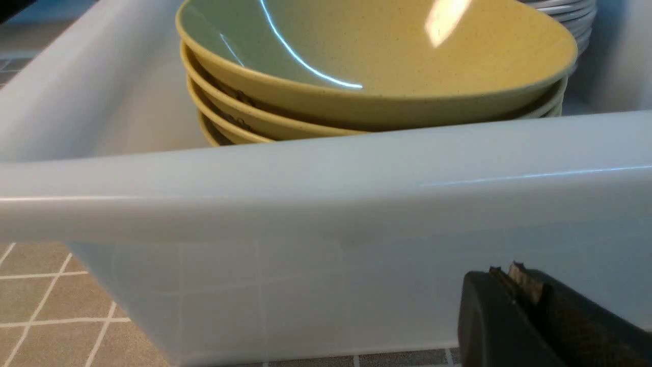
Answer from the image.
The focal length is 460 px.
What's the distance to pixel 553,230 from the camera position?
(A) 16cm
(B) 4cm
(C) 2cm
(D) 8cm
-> A
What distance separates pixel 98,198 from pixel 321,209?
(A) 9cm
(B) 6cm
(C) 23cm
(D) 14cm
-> B
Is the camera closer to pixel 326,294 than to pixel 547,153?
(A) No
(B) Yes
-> A
